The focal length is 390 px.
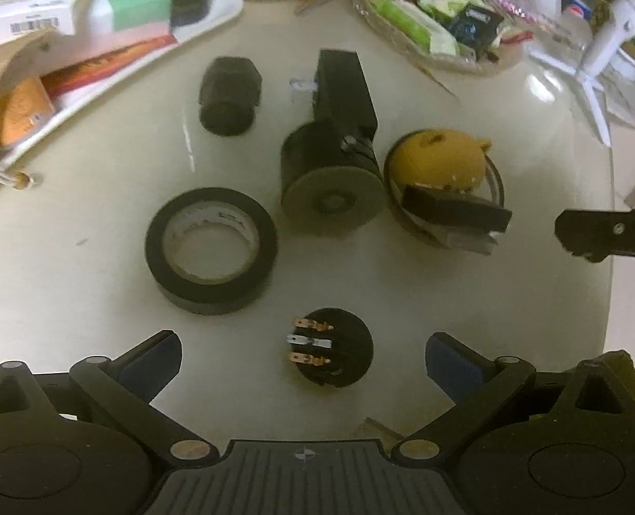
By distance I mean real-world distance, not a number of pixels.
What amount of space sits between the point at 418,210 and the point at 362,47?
0.792 ft

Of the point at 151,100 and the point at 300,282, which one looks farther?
the point at 151,100

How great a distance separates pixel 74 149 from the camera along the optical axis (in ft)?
0.770

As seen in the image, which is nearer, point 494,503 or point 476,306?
point 494,503

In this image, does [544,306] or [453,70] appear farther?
[453,70]

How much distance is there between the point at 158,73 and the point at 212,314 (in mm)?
222

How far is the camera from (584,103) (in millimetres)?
432

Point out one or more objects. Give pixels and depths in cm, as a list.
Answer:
- yellow toy (437,160): 22.3 cm
- pale table (73,316): 18.4 cm
- black tape roll (211,251): 22.1 cm
- round black plug (333,353): 18.2 cm

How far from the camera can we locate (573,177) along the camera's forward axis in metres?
0.336

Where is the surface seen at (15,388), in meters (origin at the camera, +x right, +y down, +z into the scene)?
(-0.073, 0.033, 0.069)

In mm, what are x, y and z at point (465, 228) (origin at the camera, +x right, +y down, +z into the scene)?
(84, -16, 210)

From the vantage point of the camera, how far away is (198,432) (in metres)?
0.173

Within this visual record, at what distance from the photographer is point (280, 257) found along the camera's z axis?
8.98 inches

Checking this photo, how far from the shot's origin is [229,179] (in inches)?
9.73

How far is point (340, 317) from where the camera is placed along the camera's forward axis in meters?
0.192

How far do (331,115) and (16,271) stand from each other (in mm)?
219

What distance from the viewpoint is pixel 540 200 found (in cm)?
30.4

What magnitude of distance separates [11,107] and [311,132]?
203 mm
